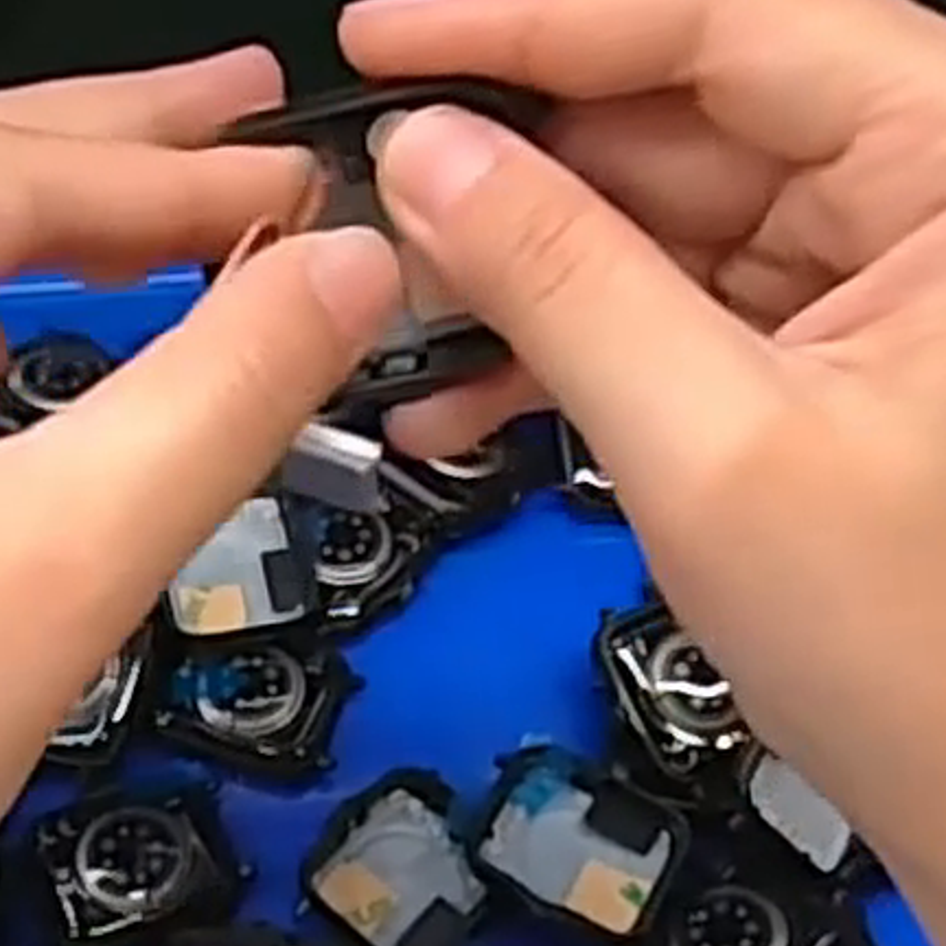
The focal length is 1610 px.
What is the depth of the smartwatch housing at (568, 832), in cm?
35.0
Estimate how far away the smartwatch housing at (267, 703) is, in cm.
36.6
